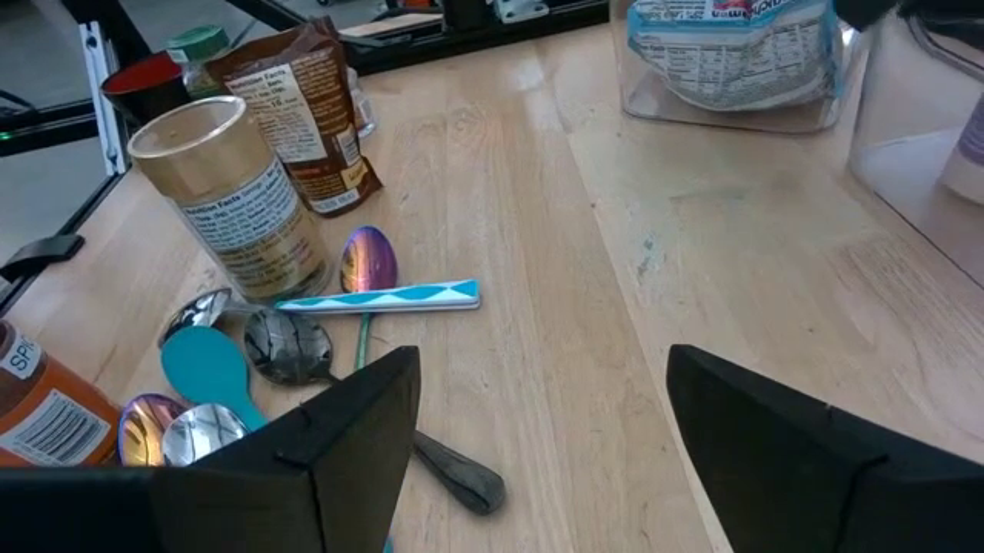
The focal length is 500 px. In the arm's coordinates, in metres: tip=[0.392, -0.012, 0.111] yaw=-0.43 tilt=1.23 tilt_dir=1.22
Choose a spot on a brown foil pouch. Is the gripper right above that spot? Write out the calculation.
Brown foil pouch: pixel (300, 114)
Spot straight below the gripper: below the image
Offset right in the image ≈ -0.141 m
Offset up in the image ≈ 0.236 m
Image right, in the arm's axes = (cos(yaw), sin(yaw)) = (cos(-0.43), sin(-0.43)) = (0.909, -0.417)
Image up, in the arm's axes = (-sin(yaw), cos(yaw)) = (0.417, 0.909)
Move = offset right * image right + offset up * image up = -0.141 * (0.909, -0.417) + 0.236 * (0.417, 0.909) = (-0.030, 0.273) m
Target = tip + move = (0.392, -0.012) + (-0.030, 0.273) = (0.362, 0.261) m
Distance to move = sqrt((-0.030)^2 + 0.273^2) = 0.275 m
Lined up (within 0.02 m)? 0.275 >= 0.02, so no
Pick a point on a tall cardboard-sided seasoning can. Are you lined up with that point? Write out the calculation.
Tall cardboard-sided seasoning can: pixel (231, 194)
Spot straight below the gripper: below the image
Offset right in the image ≈ -0.147 m
Offset up in the image ≈ 0.141 m
Image right, in the arm's axes = (cos(yaw), sin(yaw)) = (cos(-0.43), sin(-0.43)) = (0.909, -0.417)
Image up, in the arm's axes = (-sin(yaw), cos(yaw)) = (0.417, 0.909)
Move = offset right * image right + offset up * image up = -0.147 * (0.909, -0.417) + 0.141 * (0.417, 0.909) = (-0.075, 0.189) m
Target = tip + move = (0.392, -0.012) + (-0.075, 0.189) = (0.317, 0.177) m
Distance to move = sqrt((-0.075)^2 + 0.189^2) = 0.203 m
Lined up (within 0.02 m)? 0.203 >= 0.02, so no
